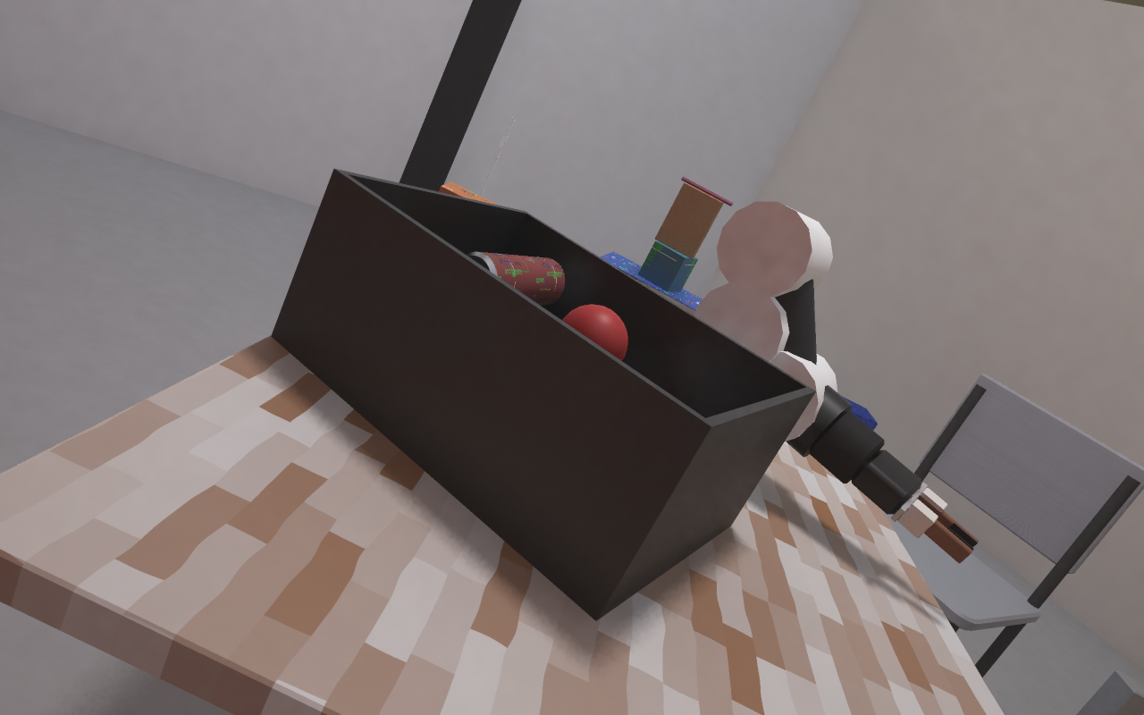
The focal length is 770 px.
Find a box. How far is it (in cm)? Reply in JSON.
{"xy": [667, 267], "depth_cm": 110.8}
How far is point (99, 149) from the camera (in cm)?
301.9
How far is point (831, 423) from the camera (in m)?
0.883
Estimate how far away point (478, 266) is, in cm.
59.7
